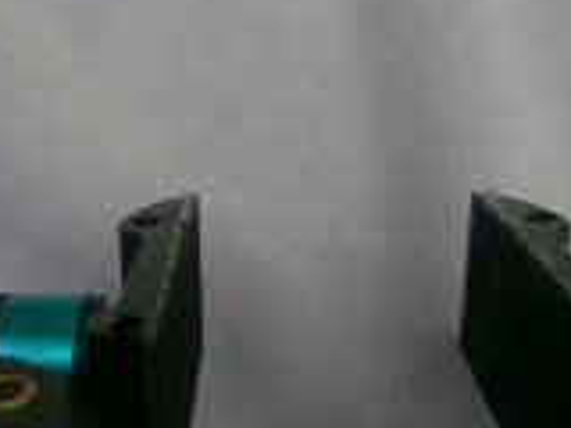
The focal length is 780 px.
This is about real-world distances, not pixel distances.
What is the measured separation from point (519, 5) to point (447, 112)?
31mm

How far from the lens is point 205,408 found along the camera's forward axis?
11.7 cm

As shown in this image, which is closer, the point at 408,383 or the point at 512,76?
the point at 408,383

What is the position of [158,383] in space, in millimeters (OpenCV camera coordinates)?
(-12, 16, 72)

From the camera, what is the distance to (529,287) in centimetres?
8.4

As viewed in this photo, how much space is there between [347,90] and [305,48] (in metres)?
0.013

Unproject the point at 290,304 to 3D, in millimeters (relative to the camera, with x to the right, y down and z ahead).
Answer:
(1, 15, 125)

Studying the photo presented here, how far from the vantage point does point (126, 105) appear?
145mm

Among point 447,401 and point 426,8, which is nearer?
point 447,401

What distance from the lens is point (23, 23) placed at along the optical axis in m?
0.155

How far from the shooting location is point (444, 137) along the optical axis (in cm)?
14.0

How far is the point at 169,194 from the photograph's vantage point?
0.135 metres

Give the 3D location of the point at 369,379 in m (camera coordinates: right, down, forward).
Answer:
(0.013, 0.025, 0.119)

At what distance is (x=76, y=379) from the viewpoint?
0.246ft

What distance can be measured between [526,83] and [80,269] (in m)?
0.087

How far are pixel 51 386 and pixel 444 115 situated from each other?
96 millimetres

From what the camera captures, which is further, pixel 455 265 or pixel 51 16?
pixel 51 16

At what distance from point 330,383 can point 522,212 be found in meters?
0.042

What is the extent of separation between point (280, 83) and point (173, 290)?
75 mm

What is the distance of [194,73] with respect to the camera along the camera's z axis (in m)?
0.148

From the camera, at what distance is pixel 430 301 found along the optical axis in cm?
12.5
